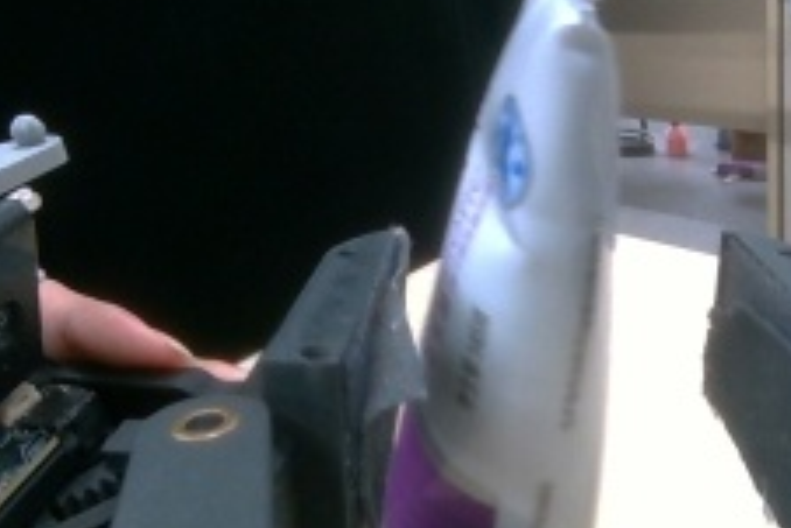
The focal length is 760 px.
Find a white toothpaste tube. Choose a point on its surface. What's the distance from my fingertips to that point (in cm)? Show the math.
Where the fingertips would meet: pixel (553, 282), depth ≈ 11.2 cm
White toothpaste tube: pixel (495, 463), depth ≈ 10.3 cm
Forward = object depth - fingertip depth = 10.3 - 11.2 = -0.9 cm
Right of the fingertips ≈ -0.9 cm
Down from the fingertips ≈ 2.4 cm
Straight-line distance = sqrt(forward^2 + right^2 + down^2) = sqrt((-0.9)^2 + (-0.9)^2 + 2.4^2) = 2.7 cm
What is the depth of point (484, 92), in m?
1.50
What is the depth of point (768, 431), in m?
0.09
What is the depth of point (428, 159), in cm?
156.0
